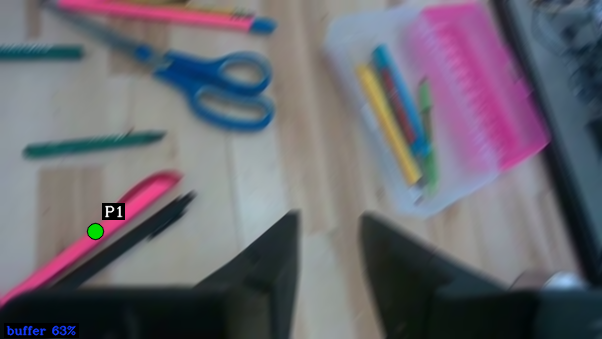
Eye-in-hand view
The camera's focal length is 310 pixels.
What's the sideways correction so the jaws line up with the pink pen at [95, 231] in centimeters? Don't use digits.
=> Left fifteen centimetres.
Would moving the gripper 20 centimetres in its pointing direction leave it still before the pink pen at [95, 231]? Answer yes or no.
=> No.
